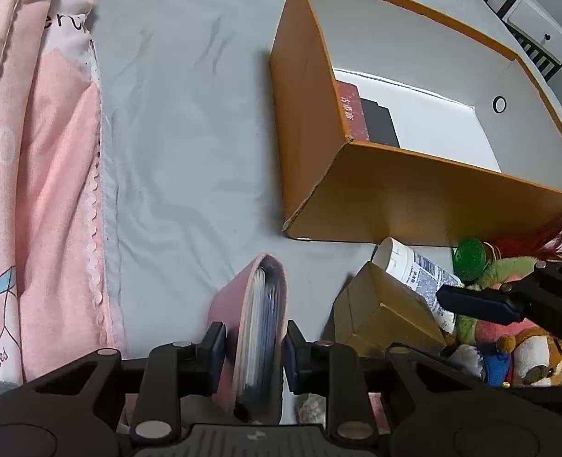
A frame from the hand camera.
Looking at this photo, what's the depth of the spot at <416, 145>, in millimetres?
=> Roughly 348 mm from the viewpoint.
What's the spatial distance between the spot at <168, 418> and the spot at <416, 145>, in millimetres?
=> Around 359 mm, point to point.
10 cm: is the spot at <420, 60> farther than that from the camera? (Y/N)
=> Y
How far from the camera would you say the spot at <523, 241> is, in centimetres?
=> Around 27.9 cm.
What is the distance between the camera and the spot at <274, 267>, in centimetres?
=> Close to 14.7 cm.
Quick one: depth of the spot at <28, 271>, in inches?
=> 6.4 in.
